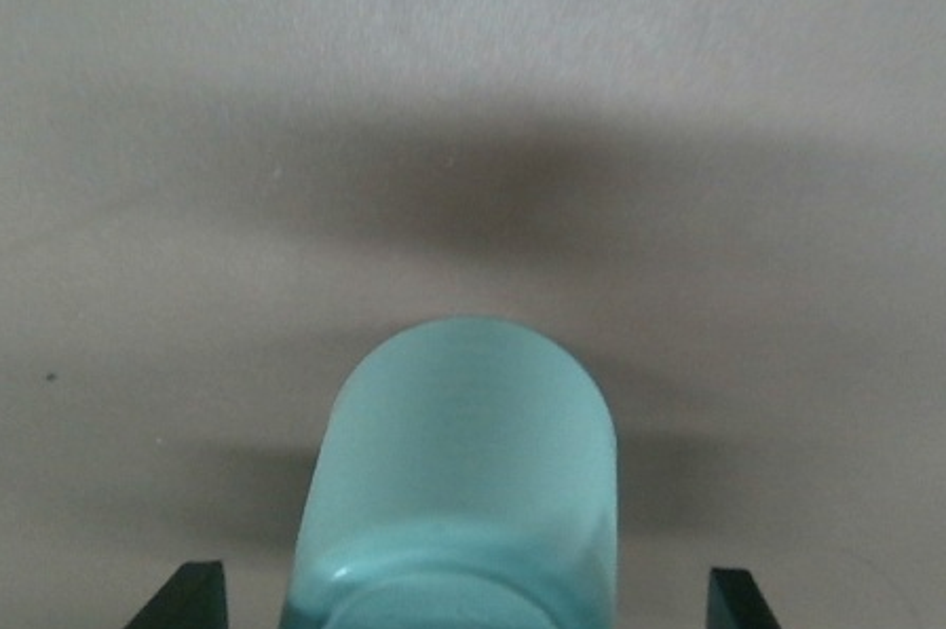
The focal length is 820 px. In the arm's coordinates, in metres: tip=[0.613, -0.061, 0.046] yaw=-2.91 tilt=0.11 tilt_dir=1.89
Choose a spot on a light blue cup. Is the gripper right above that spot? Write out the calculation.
Light blue cup: at (446, 625)
Where the gripper would land: (475, 587)
Offset right in the picture ≈ -0.002 m
Offset up in the picture ≈ 0.016 m (measured parallel to the ground, though from here the point appears below the landing spot)
Picture right, in the arm's axes = (cos(yaw), sin(yaw)) = (cos(-2.91), sin(-2.91)) = (-0.973, -0.230)
Picture up, in the arm's axes = (-sin(yaw), cos(yaw)) = (0.230, -0.973)
Move = offset right × picture right + offset up × picture up = -0.002 × (-0.973, -0.230) + 0.016 × (0.230, -0.973) = (0.006, -0.015) m
Goal = tip + move = (0.613, -0.061) + (0.006, -0.015) = (0.619, -0.076) m
Length of the move = √(0.006² + (-0.015)²) = 0.016 m
Lined up (within 0.02 m)? 0.016 < 0.02, so yes
